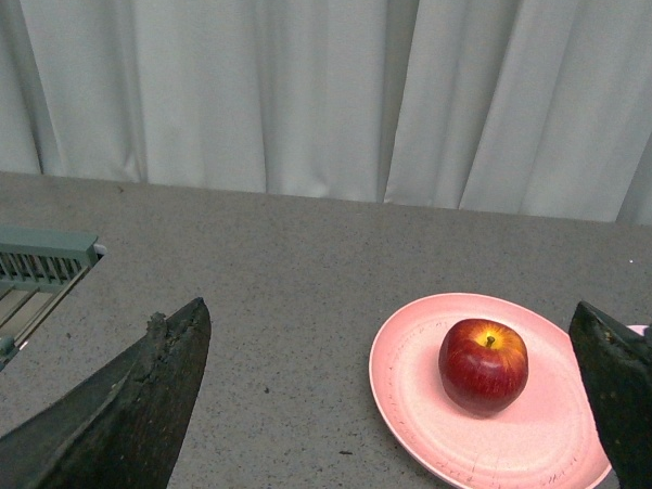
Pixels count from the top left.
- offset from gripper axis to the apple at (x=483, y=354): 10.6 cm to the right, 20.2 cm down
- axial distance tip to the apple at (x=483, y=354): 18.6 cm
